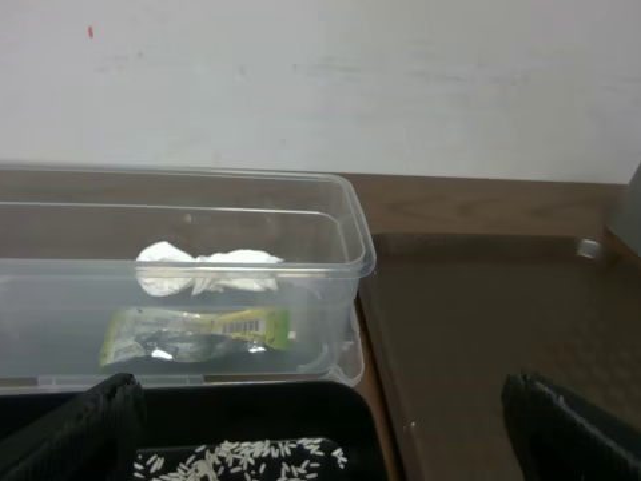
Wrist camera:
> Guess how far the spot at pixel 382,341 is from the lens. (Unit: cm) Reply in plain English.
The camera is 33.2 cm from the spot at pixel 382,341.
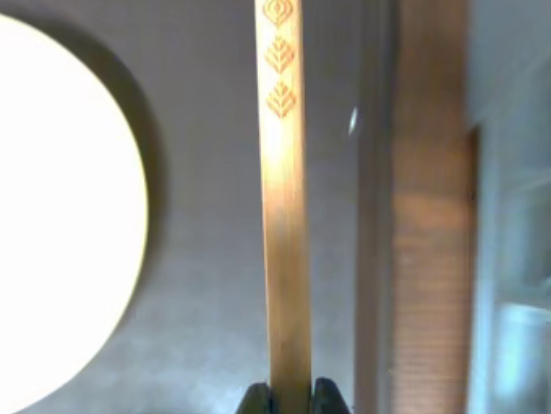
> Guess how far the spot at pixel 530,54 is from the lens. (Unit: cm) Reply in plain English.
The camera is 23.2 cm from the spot at pixel 530,54.
